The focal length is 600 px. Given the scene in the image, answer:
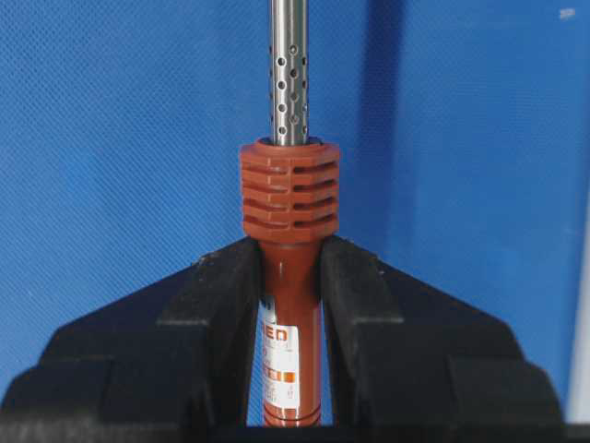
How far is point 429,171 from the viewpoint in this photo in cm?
17.4

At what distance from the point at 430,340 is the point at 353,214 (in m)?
0.10

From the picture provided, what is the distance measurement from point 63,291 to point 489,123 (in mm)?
134

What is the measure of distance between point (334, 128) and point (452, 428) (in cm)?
11.5

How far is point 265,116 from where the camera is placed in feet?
0.56

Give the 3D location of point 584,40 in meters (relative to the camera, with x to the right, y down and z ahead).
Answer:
(0.082, -0.053, 0.167)

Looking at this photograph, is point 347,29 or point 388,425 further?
point 347,29

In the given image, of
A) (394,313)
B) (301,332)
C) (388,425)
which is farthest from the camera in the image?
(301,332)

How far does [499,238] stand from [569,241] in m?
0.02

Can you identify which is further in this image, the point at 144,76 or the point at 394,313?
the point at 144,76

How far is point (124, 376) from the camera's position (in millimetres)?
74

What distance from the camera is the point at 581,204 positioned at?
0.18 m

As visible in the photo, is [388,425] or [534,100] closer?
[388,425]

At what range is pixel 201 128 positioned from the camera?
16.7 centimetres

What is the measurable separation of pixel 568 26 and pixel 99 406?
15.8cm

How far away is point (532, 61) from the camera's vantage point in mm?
168

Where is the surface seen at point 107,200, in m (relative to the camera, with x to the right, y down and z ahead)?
(-0.053, -0.008, 0.171)

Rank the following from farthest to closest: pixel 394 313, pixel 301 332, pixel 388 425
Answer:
pixel 301 332
pixel 394 313
pixel 388 425

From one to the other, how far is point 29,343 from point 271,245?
8.7 centimetres

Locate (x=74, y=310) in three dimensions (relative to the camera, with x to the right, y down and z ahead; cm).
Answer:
(-6.5, 2.4, 17.9)

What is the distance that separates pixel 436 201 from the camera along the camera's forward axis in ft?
0.58

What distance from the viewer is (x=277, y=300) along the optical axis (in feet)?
0.50

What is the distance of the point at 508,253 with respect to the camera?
0.18m
